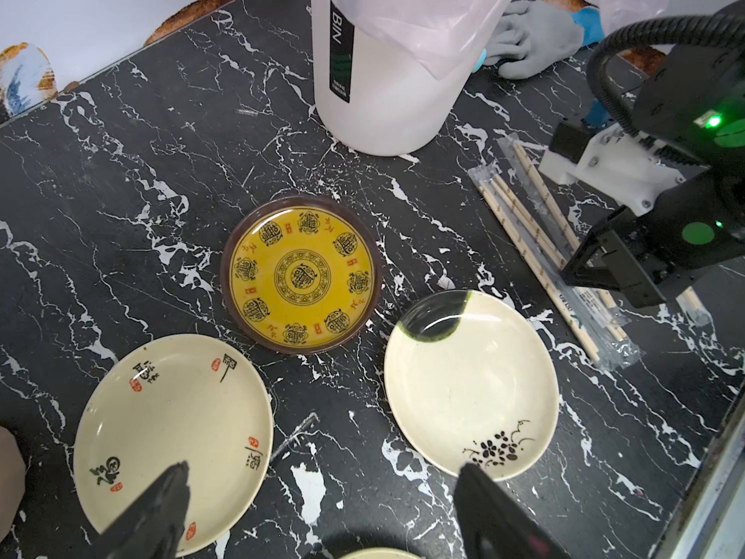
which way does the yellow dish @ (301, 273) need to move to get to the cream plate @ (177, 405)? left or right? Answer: left
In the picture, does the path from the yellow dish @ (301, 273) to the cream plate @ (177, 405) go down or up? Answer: down
